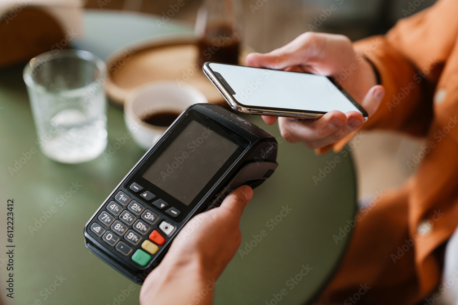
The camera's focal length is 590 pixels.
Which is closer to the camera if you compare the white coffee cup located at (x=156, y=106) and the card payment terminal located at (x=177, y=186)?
the card payment terminal
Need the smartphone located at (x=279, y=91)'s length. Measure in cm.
12.9 centimetres
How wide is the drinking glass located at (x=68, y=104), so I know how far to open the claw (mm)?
74 millimetres
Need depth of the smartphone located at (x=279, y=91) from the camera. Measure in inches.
18.6 inches
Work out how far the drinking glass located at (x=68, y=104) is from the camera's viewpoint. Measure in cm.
59.6 centimetres
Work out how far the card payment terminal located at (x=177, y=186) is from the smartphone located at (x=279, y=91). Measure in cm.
11.1 centimetres
